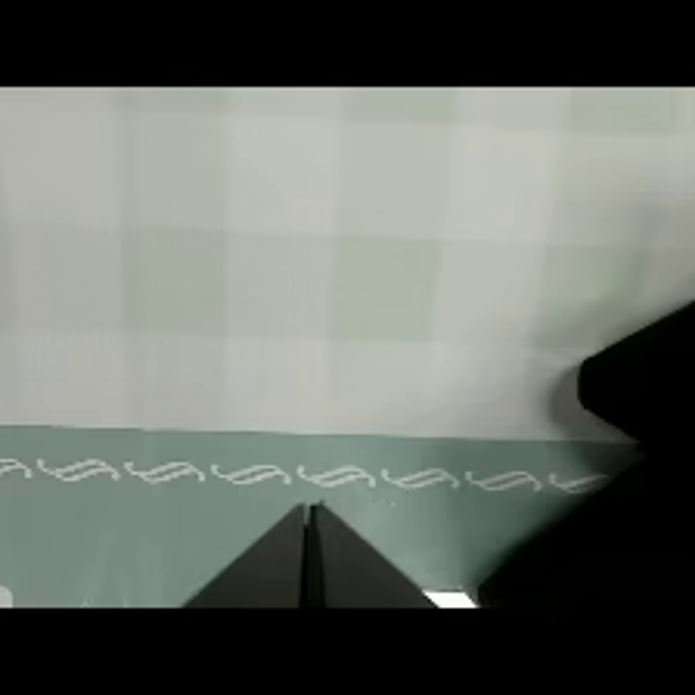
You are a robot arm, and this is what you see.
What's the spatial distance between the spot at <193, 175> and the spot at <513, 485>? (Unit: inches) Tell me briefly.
roughly 7.4 inches

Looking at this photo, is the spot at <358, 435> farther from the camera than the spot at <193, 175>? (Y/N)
Y

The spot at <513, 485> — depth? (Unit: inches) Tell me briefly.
About 12.4 inches.

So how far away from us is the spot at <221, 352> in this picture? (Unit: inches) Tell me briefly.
It's roughly 11.2 inches from the lens.

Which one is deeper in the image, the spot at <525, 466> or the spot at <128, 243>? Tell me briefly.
It would be the spot at <525, 466>.

